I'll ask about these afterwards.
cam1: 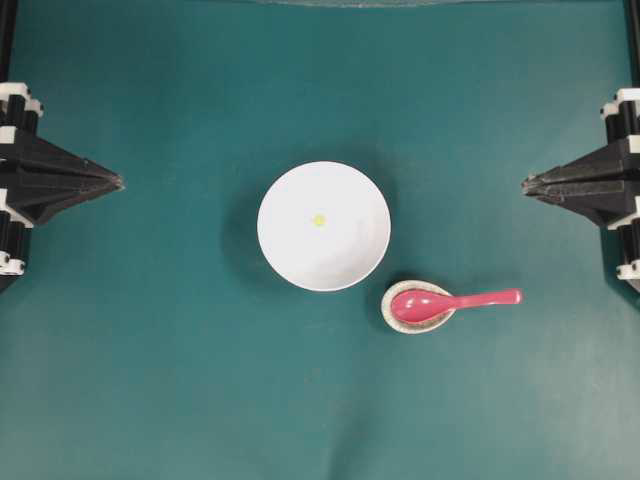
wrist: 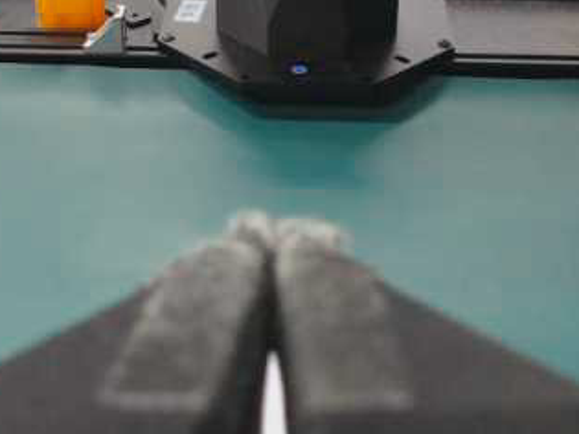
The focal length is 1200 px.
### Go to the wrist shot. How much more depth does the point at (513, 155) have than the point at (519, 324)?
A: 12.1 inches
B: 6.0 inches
B

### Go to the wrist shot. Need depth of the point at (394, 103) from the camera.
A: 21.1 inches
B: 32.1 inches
B

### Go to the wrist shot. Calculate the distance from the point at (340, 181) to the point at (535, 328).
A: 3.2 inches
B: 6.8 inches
B

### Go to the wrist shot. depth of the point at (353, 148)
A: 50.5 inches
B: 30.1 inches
B

